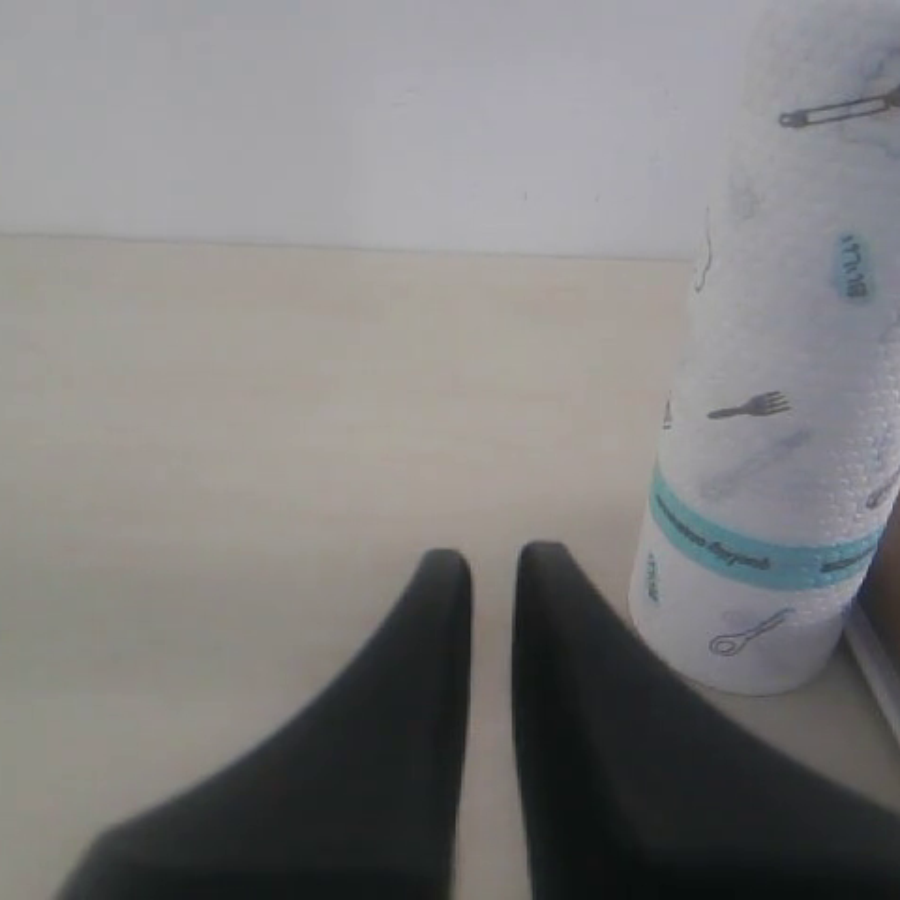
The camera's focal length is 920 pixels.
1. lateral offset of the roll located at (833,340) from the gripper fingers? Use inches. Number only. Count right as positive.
3.7
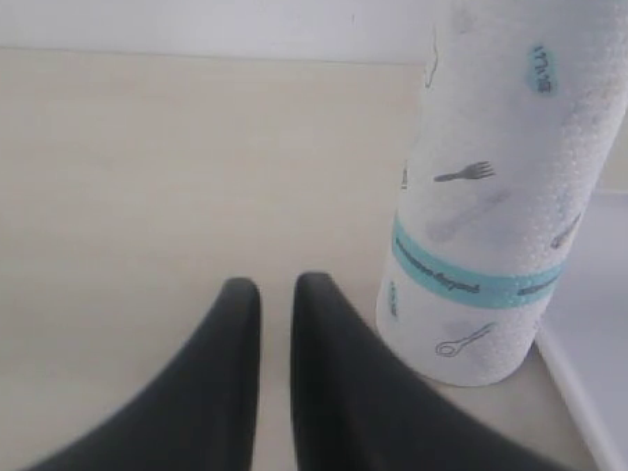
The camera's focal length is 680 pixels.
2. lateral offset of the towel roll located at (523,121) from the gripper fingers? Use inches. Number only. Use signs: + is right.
3.6
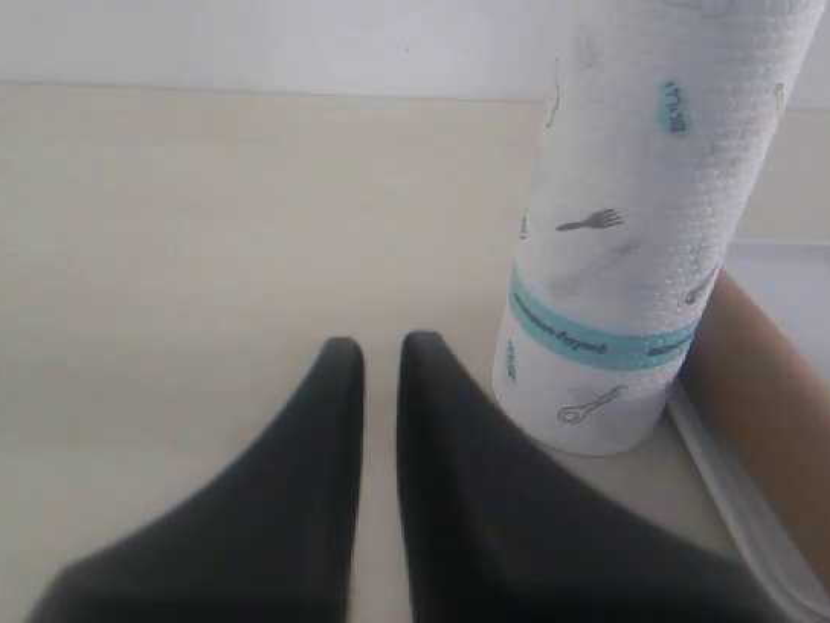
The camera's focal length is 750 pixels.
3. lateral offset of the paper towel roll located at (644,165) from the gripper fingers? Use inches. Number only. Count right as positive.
3.5
